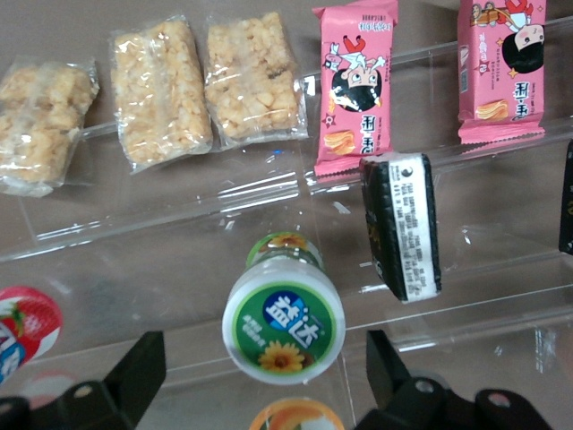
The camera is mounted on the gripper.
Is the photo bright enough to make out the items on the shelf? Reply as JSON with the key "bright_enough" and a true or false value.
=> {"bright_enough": true}
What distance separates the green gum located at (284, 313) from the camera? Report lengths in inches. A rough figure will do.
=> 6 inches.
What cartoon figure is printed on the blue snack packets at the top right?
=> Those packets are pink rather than blue, and they show a cartoon character with black hair.
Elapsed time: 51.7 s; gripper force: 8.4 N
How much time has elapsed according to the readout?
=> The elapsed time is 51.7 s.
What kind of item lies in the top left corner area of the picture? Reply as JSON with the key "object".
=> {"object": "clear-wrapped puffed snack blocks"}
